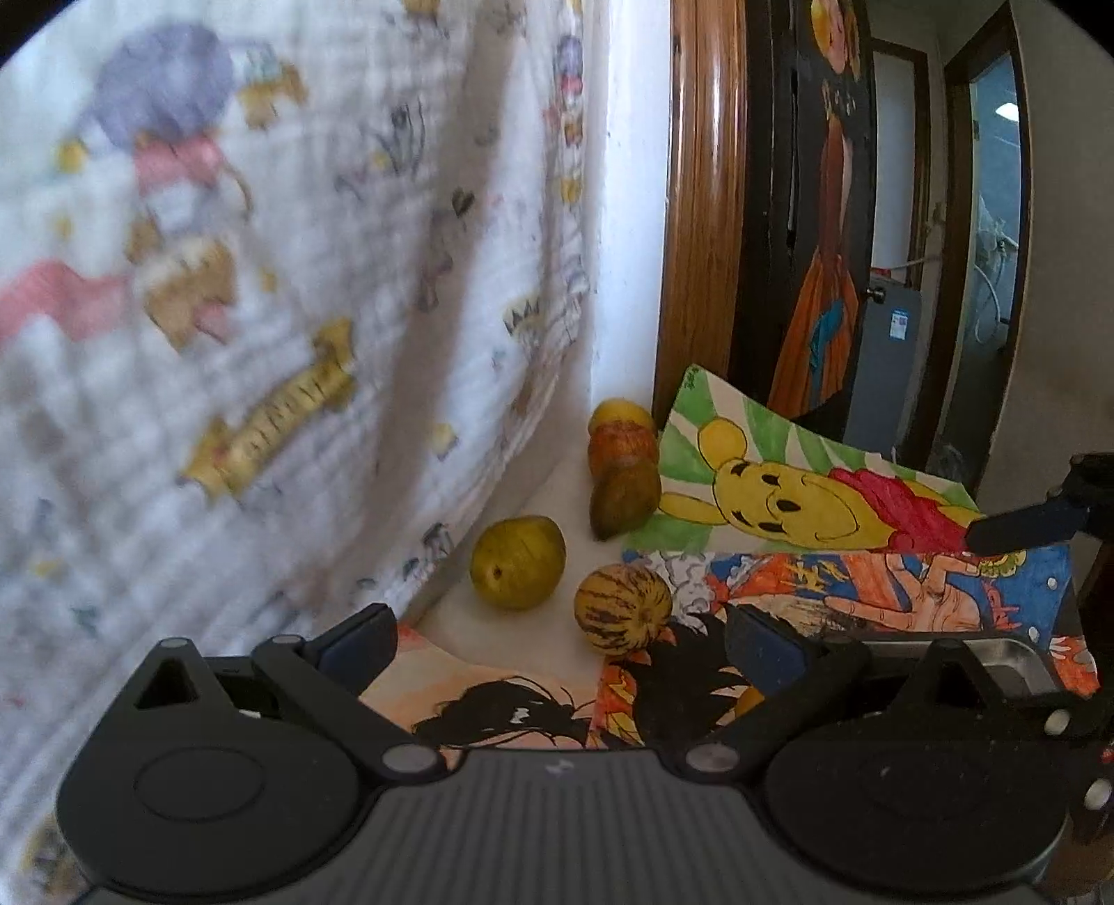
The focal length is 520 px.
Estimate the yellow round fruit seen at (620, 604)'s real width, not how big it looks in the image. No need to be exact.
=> 5 centimetres.
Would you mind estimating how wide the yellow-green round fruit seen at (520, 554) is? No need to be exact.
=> 6 centimetres.
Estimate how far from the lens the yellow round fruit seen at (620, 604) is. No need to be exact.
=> 26 centimetres.
